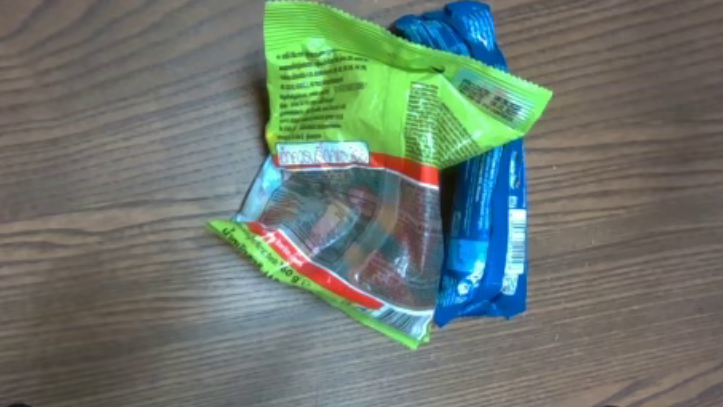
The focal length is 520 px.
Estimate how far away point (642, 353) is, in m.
0.335
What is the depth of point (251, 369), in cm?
28.9
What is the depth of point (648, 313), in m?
0.336
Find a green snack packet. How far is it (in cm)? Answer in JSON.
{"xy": [391, 107], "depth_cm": 24.6}
